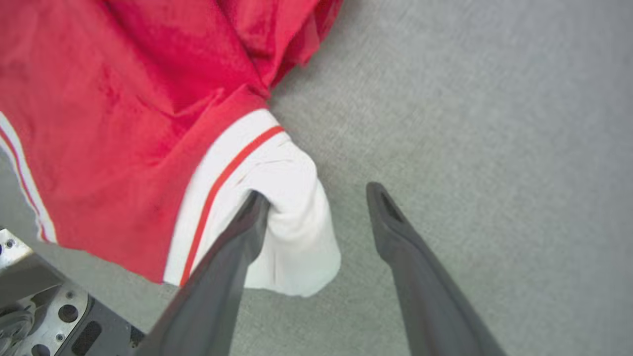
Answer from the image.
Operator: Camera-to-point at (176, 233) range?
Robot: It's 0.131 m away.
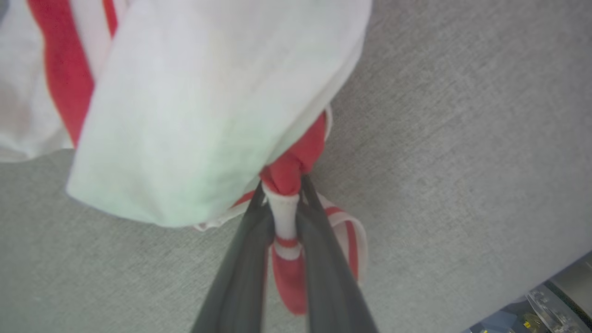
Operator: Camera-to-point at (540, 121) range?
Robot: It's 0.101 m away.
